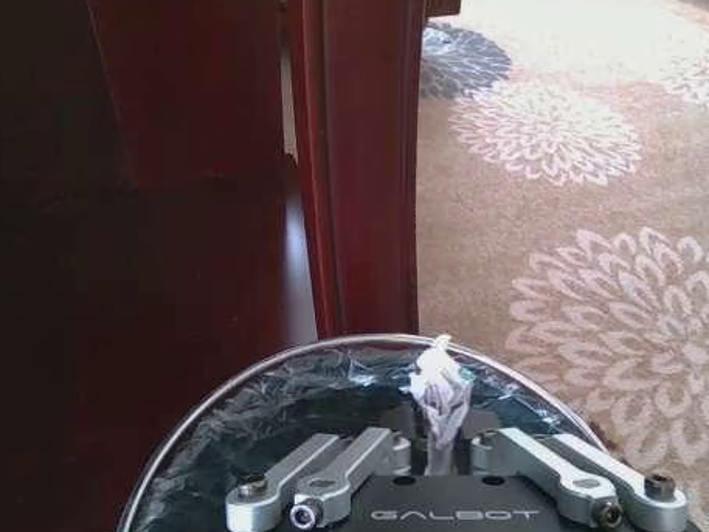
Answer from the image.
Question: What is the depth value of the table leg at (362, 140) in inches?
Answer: 14.2 inches

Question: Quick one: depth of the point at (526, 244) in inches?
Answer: 31.0 inches

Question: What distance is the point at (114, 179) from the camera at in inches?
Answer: 28.2 inches

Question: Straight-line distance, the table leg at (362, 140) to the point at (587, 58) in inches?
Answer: 41.4 inches

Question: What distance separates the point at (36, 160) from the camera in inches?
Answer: 26.5 inches

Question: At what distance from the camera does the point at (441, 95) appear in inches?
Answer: 42.6 inches

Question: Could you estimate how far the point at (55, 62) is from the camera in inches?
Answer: 24.5 inches

